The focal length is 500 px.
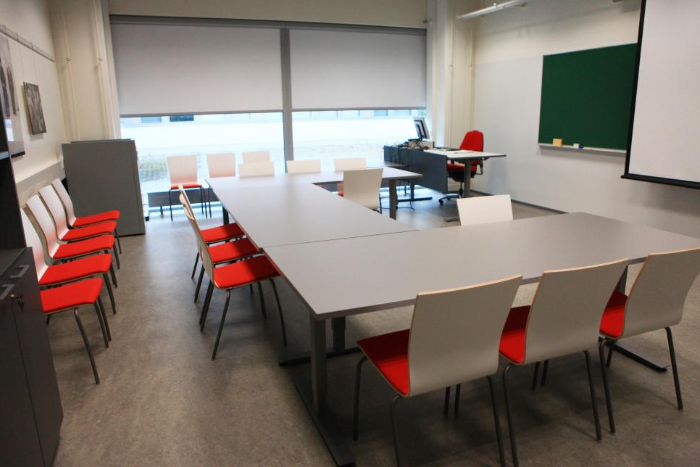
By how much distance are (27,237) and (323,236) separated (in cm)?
188

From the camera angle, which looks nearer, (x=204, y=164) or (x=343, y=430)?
(x=343, y=430)

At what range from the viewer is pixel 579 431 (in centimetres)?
230

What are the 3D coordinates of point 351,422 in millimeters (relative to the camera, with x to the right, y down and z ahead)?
(5, 909, 2408)

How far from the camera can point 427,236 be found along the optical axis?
2.86 metres

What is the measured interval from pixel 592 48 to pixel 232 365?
557cm

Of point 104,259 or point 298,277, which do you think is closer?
point 298,277

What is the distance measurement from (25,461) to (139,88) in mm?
6170

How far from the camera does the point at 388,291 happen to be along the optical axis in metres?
2.01

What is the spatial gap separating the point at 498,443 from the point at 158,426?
1569 mm

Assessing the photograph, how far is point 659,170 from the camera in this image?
5058 millimetres

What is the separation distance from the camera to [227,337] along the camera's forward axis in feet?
11.0

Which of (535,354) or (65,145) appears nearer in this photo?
(535,354)

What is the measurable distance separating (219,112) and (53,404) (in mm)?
5769

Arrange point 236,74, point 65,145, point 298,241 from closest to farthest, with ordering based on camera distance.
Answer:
1. point 298,241
2. point 65,145
3. point 236,74

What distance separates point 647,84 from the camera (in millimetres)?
5014

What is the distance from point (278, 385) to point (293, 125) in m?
5.78

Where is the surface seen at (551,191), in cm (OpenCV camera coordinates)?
(282, -59, 696)

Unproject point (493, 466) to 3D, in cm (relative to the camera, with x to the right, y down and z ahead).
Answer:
(60, 98, 209)

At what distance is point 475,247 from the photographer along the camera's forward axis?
8.62 ft

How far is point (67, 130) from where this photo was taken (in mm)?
6451

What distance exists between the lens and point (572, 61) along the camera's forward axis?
20.5 ft

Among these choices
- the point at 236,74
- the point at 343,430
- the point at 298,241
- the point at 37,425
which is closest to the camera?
the point at 37,425
